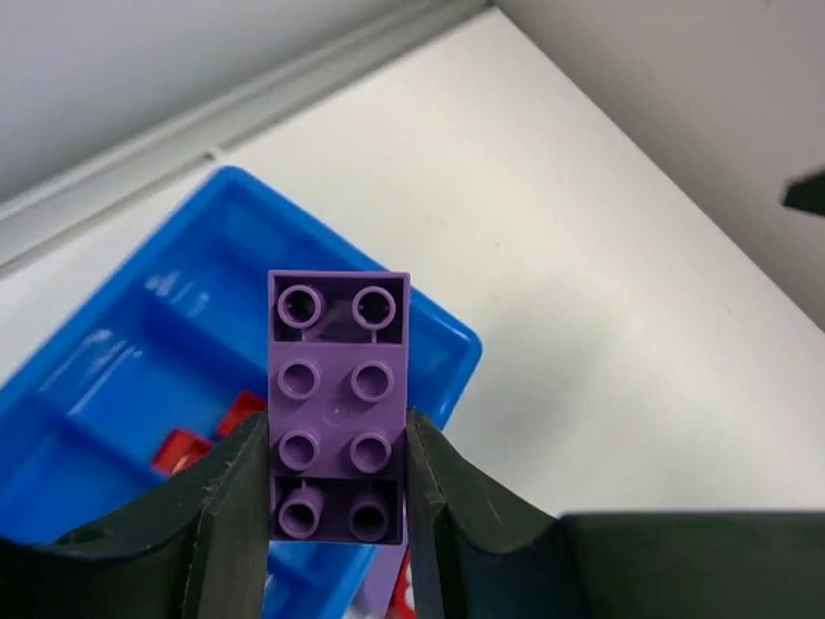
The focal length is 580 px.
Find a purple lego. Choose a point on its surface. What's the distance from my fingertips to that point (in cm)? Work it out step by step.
Where the fingertips would meet: at (338, 424), depth ≈ 14.9 cm
Purple lego: at (337, 355), depth ≈ 12.4 cm
Ahead = object depth - fingertip depth = 12.4 - 14.9 = -2.5 cm
Right of the fingertips ≈ 0.1 cm
Down from the fingertips ≈ -1.8 cm
Distance = √(ahead² + right² + down²) = √((-2.5)² + 0.1² + (-1.8)²) = 3.1 cm
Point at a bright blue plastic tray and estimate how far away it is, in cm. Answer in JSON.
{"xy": [156, 358], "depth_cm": 37.6}
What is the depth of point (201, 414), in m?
0.372
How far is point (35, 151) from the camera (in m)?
0.396
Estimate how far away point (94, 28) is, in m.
0.357
